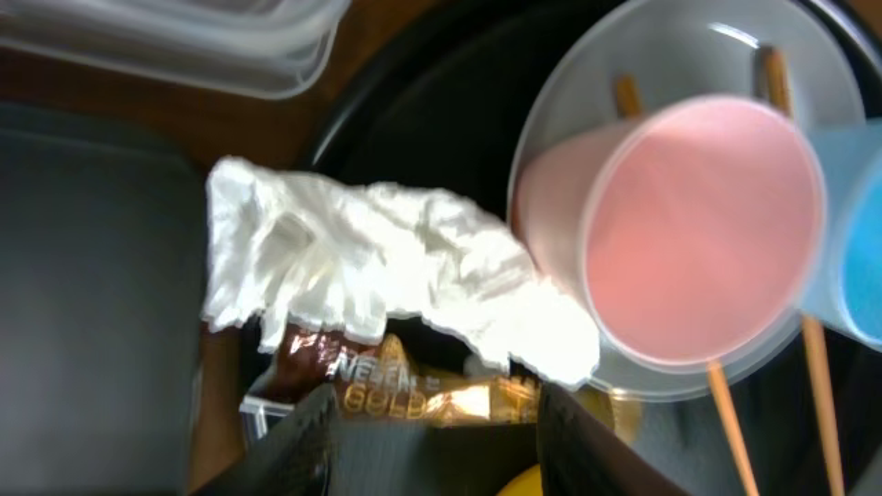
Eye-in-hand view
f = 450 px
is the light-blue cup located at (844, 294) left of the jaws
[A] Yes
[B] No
[B]
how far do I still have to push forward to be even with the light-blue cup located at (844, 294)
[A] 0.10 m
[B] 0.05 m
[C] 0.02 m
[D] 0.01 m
[B]
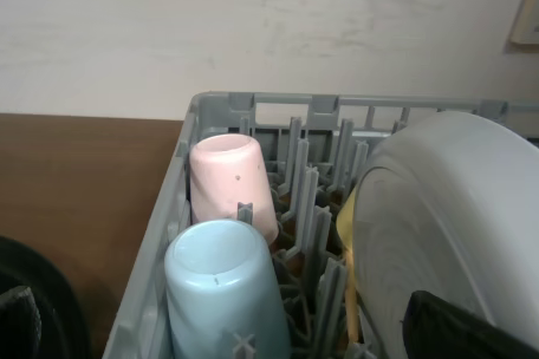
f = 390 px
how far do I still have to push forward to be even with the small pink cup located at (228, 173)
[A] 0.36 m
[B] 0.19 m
[B]
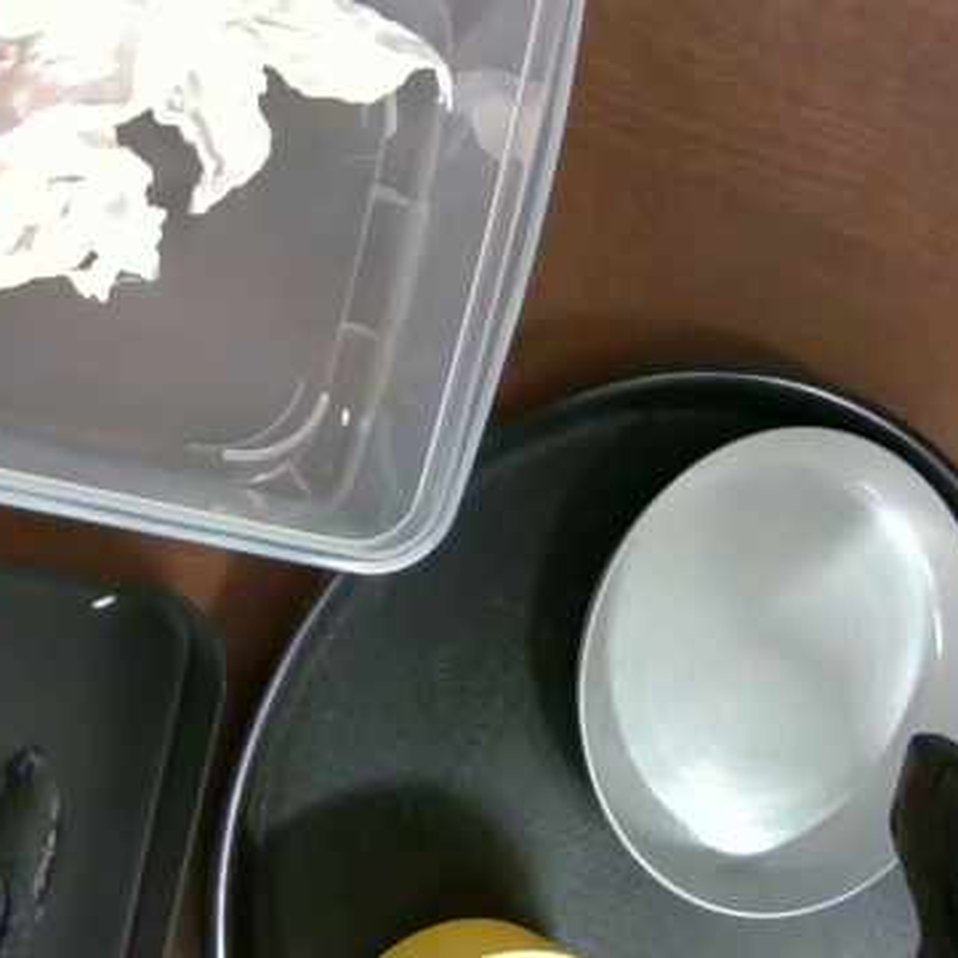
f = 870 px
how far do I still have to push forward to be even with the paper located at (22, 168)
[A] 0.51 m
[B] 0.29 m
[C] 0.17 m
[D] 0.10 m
[C]
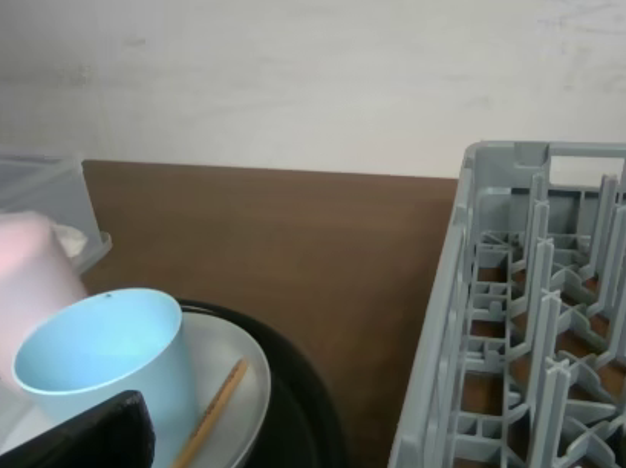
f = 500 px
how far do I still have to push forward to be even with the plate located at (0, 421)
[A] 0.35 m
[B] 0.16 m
[B]
